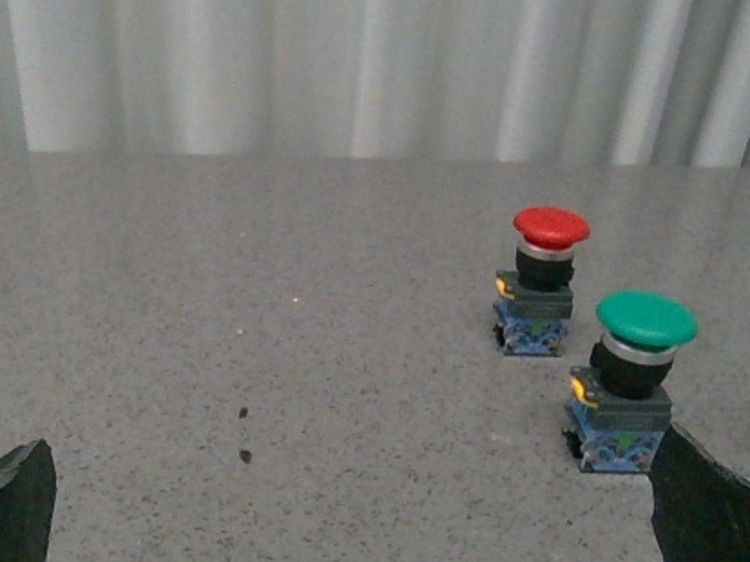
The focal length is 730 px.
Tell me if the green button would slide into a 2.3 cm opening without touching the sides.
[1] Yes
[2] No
2
